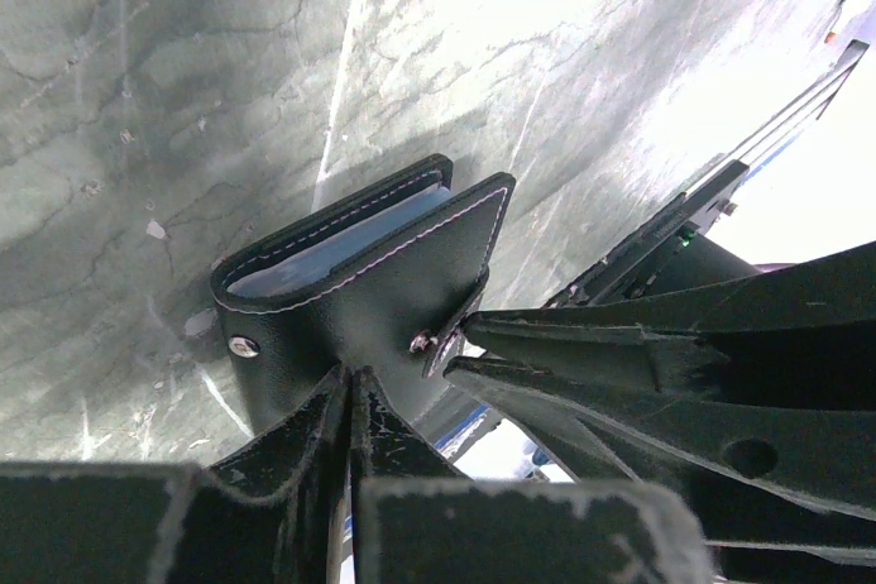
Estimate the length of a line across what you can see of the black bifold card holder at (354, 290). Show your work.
Actual span ≈ 7.6 cm
Opposite edges: (238, 378), (490, 256)
Span in the image = sqrt((490 - 238)^2 + (378 - 256)^2) = 280 px
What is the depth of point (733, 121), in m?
0.317
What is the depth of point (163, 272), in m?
0.106
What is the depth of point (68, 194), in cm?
8.4
